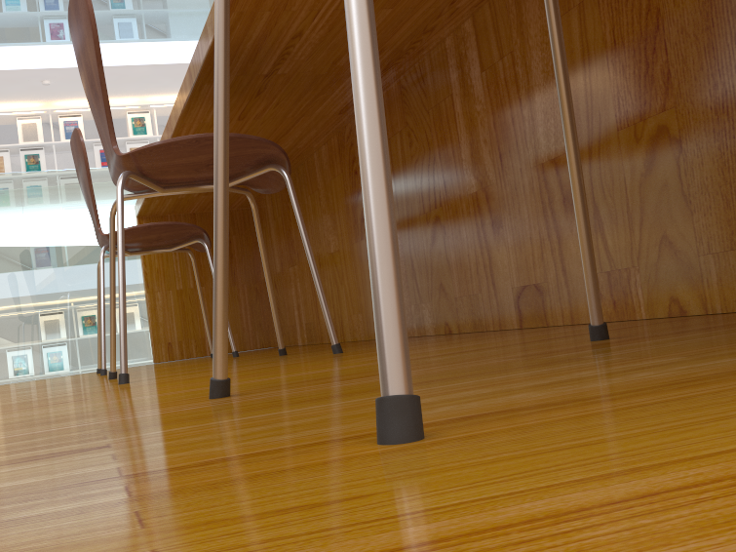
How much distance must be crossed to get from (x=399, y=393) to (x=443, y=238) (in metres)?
1.46

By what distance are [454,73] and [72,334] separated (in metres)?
2.06

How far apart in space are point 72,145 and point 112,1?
6.38 metres

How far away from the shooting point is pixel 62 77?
8.13 meters

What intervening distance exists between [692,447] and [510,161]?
4.17 feet

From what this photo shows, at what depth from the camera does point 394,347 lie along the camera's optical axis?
0.32 metres

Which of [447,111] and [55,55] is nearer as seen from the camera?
[447,111]

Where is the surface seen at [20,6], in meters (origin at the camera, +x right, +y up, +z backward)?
(-3.22, 2.50, -7.90)

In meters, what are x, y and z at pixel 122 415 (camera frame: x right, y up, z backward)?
(-0.18, -0.10, -0.63)

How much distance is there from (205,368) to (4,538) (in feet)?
4.78

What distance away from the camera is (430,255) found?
1.82m

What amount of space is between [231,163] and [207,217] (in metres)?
1.83

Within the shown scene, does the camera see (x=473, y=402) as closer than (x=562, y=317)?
Yes

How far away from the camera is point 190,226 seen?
2.41m

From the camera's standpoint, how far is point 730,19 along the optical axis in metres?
0.98

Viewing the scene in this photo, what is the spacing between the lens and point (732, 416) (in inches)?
10.8

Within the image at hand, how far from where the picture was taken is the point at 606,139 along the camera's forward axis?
1.22 meters

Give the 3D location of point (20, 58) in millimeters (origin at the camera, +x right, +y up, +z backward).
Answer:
(-3163, 1987, -7756)

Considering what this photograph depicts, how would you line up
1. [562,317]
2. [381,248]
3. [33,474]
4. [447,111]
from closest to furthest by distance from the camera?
[381,248] → [33,474] → [562,317] → [447,111]

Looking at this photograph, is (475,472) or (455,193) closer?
(475,472)

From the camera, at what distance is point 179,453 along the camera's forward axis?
362 mm

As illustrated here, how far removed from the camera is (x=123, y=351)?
4.47ft

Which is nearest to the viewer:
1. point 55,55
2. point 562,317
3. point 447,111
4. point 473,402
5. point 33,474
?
point 33,474
